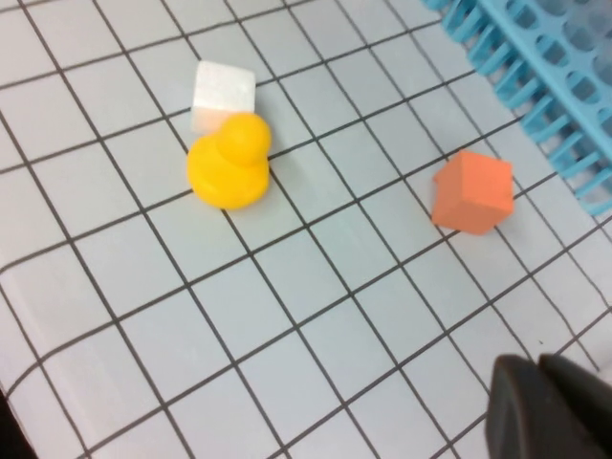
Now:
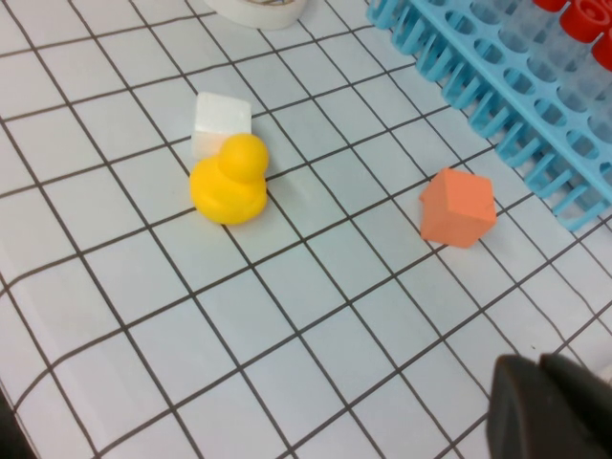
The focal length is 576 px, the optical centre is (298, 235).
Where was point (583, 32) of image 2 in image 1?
out of view
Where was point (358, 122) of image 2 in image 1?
[373, 91]
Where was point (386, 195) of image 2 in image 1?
[398, 175]
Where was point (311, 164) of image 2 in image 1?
[319, 140]
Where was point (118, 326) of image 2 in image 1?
[109, 319]
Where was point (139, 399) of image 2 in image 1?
[130, 395]
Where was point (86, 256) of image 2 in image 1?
[77, 243]
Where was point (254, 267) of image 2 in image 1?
[253, 255]
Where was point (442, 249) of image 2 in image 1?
[453, 235]
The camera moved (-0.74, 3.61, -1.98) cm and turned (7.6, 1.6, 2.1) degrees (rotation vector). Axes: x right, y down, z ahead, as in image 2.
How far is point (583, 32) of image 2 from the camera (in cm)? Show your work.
Match in image 1: out of view, so can't triangulate
Depth by eye ≈ 44.8 cm
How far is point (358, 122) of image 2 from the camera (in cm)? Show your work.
Match in image 1: (373, 91)
Lens distortion: small
Without the rotation = (373, 91) rotated by (-7.6, -1.6, -2.1) degrees = (351, 168)
Shift in y = 168 − 122 = 46 px
Pixels from centre = 168 − 235 = -67 px
Depth = (focal length × move down − pixels from centre × move ahead) / shift = (576 × 3.61 − (-67) × (-1.98)) / 46 = (2079.36 − 132.66) / 46 = 1946.7 / 46 = 42.3 cm
